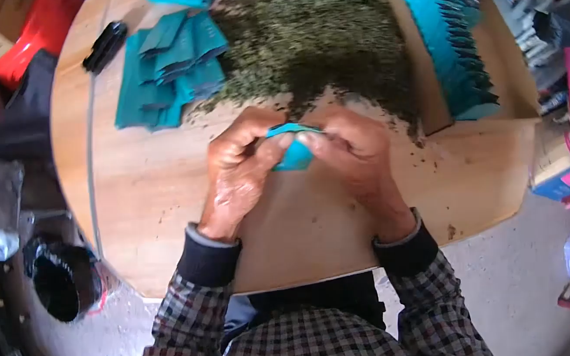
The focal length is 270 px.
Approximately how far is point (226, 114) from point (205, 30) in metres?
0.14

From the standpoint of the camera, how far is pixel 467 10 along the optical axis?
274 mm

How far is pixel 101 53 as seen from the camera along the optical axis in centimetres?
36.0

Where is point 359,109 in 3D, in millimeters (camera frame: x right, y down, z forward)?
(115, -105, 393)

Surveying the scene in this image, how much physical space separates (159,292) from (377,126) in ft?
1.23

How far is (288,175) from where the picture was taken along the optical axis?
1.289ft

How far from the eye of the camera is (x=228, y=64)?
362mm

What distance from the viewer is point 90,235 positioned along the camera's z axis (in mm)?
348

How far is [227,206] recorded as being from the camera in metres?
0.28

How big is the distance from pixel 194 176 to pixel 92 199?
191mm

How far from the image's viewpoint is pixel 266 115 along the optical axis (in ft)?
0.89

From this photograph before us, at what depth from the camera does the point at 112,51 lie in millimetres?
370

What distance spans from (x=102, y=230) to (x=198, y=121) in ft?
0.78

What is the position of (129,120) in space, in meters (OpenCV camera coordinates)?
(-0.221, -0.080, 0.329)

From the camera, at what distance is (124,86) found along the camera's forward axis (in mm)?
336

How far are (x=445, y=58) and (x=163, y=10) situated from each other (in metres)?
0.48

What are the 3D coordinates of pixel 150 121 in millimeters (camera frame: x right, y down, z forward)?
(-193, -80, 343)
